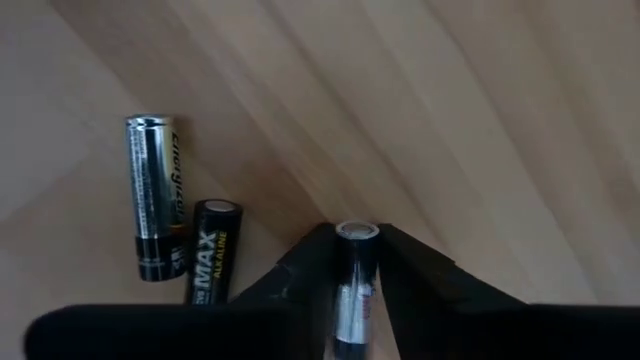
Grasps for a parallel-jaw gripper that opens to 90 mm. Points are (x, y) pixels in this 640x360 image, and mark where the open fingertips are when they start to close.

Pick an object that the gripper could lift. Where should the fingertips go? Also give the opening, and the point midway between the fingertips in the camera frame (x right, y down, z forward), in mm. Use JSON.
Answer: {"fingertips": [[107, 208], [279, 213]], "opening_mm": 54, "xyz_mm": [-41, 9, 102]}

